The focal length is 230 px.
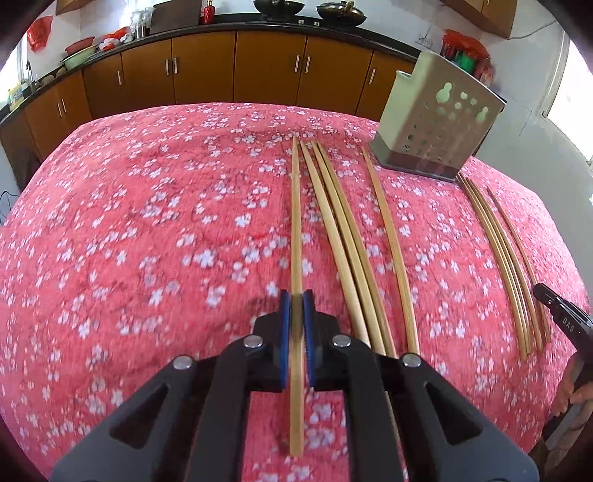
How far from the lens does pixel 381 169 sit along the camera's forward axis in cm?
23.1

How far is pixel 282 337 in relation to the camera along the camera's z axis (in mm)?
77

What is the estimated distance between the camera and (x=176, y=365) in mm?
57

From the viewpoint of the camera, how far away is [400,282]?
0.474 feet

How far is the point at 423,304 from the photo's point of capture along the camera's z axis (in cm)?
13.9

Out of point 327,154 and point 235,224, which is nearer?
point 235,224

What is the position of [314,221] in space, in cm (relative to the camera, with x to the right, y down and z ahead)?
(1.5, -1.5, 16.8)

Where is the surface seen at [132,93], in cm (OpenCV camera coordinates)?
(-105.4, -96.6, 95.0)

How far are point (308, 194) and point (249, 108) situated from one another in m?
0.191

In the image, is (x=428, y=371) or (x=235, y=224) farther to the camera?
(x=235, y=224)

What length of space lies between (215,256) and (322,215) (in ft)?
0.275

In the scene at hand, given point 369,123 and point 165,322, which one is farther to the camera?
point 369,123

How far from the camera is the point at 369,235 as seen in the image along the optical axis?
168 mm

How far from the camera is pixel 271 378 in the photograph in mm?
61

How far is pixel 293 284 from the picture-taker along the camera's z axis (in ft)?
0.434

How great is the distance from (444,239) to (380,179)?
0.088 m

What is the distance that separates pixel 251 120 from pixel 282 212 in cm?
16.1
